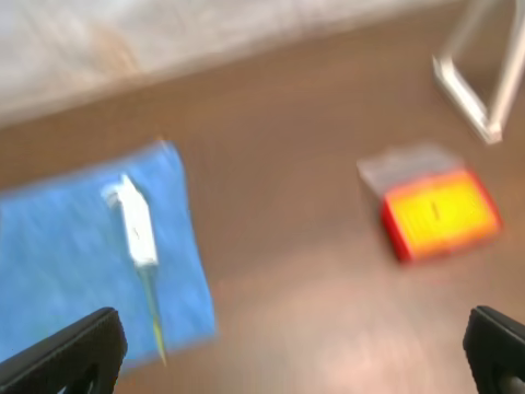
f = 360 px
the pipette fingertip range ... 436 mm.
